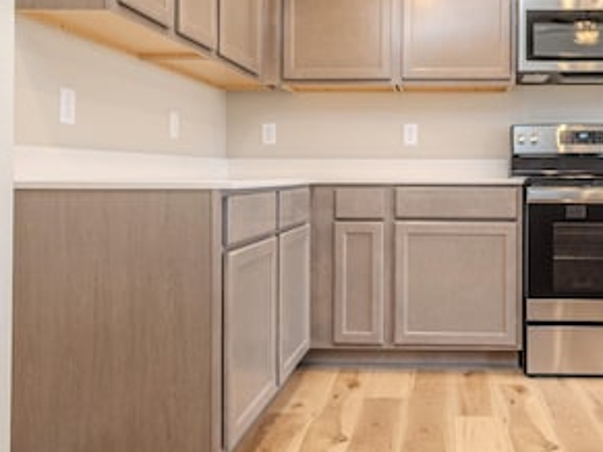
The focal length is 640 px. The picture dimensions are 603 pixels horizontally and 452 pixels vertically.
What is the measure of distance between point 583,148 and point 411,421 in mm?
1641

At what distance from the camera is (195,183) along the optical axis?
181 cm

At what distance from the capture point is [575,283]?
2674 millimetres

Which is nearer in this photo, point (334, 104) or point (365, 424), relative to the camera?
point (365, 424)

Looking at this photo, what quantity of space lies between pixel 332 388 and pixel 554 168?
152 centimetres

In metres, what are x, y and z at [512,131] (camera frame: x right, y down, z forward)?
(1.09, -0.48, 3.11)

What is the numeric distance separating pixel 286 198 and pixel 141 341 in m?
0.83

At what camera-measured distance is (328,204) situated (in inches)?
115

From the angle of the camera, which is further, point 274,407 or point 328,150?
point 328,150

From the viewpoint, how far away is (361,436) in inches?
86.7

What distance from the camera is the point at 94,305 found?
186 cm

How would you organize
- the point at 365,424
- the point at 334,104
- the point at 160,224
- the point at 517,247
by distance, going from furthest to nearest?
the point at 334,104, the point at 517,247, the point at 365,424, the point at 160,224

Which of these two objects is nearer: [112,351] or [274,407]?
[112,351]

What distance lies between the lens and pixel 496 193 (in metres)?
2.74

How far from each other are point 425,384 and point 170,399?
123 cm

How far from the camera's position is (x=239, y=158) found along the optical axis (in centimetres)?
356

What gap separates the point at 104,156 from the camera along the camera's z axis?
7.83 ft

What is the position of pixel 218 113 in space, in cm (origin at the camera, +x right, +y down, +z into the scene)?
(-41, -60, 344)

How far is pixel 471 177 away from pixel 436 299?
785mm

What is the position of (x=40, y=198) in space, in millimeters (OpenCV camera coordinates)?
(-669, -83, 1852)

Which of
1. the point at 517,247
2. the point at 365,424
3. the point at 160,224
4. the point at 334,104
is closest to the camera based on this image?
the point at 160,224

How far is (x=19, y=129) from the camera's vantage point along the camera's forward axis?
1.97 metres

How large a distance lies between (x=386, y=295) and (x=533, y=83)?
131 cm
